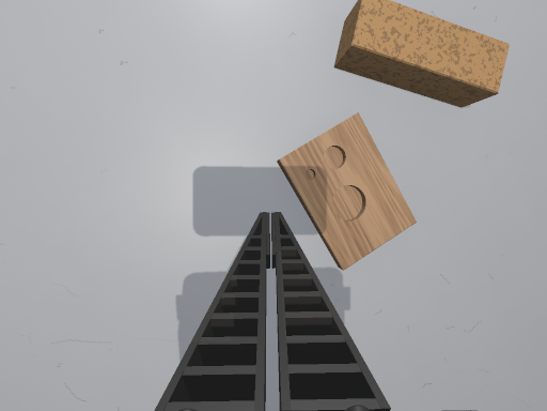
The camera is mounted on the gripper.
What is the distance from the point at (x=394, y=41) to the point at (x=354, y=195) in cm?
Around 9.5 cm
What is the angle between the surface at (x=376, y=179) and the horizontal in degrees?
Around 0°
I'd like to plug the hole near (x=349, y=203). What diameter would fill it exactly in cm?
Around 2.4 cm
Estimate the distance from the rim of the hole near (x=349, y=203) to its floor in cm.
Around 0.5 cm
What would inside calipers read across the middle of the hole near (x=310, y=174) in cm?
Around 0.7 cm
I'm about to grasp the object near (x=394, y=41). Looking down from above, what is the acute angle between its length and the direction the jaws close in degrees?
Around 14°
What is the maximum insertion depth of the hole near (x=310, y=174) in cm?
Around 0.4 cm
